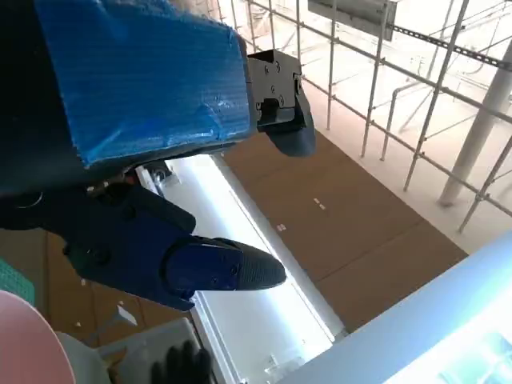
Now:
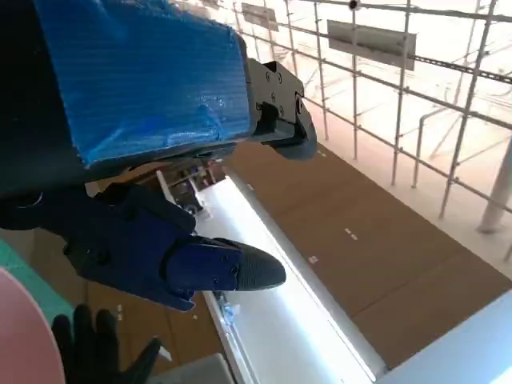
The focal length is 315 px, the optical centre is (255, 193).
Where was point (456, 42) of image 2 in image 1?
[434, 14]
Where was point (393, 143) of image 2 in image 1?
[365, 115]
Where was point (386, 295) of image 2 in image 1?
[349, 263]
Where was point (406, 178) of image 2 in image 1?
[375, 151]
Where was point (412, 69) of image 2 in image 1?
[390, 39]
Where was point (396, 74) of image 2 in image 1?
[373, 44]
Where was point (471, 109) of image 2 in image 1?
[442, 84]
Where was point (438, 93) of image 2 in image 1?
[412, 66]
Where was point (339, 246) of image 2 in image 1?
[307, 215]
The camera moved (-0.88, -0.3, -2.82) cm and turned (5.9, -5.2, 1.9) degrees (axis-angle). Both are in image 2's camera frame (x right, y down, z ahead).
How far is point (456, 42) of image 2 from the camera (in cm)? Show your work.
In image 1: (434, 14)
Lens distortion: small
Without the rotation = (434, 14) rotated by (-5.9, 5.2, -1.9) degrees = (457, 40)
Disparity in y = 40 - 42 = -2 px, too small to triangulate
Estimated depth ≈ 222.5 cm
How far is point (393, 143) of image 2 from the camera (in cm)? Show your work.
In image 1: (365, 115)
Lens distortion: small
Without the rotation = (365, 115) rotated by (-5.9, 5.2, -1.9) degrees = (393, 142)
Disparity in y = 142 - 143 = -1 px, too small to triangulate
Estimated depth ≈ 310.8 cm
